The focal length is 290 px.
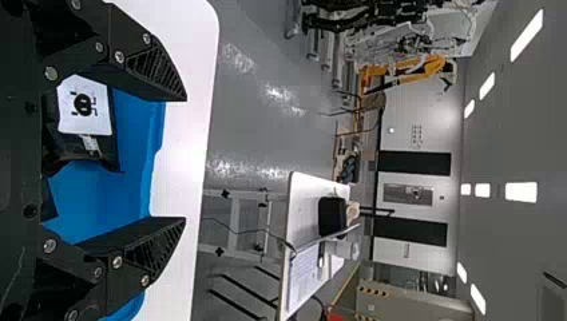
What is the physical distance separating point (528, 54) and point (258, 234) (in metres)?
4.901

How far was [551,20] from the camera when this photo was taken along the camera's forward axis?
12.276ft

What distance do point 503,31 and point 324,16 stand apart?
447.9cm

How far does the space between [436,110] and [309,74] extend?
6.538 m

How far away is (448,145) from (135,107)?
367.59 inches

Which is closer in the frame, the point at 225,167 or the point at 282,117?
the point at 225,167

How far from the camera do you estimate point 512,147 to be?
187.40 inches

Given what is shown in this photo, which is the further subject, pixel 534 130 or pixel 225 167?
pixel 534 130

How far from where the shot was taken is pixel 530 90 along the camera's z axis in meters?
4.197

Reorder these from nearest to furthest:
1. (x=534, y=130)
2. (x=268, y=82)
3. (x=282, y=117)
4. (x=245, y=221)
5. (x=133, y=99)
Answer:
(x=133, y=99)
(x=245, y=221)
(x=268, y=82)
(x=282, y=117)
(x=534, y=130)

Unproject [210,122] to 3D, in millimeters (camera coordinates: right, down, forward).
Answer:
(-464, -235, 1834)

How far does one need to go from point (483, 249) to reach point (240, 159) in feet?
20.010

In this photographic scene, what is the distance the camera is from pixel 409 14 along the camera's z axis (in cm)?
263.2

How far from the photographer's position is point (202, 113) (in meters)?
0.544

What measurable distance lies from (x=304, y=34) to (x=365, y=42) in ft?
6.917

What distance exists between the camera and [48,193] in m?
0.297

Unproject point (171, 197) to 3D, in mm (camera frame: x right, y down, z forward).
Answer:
(-188, 64, 484)

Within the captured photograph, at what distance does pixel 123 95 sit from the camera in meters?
0.358

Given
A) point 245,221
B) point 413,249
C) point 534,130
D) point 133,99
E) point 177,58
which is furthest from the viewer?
point 413,249

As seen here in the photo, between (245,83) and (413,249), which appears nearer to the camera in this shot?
(245,83)

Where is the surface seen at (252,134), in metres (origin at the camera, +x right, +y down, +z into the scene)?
(-0.252, -0.198, 2.301)

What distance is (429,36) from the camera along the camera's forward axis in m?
3.601

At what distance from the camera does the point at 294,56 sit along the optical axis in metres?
2.955
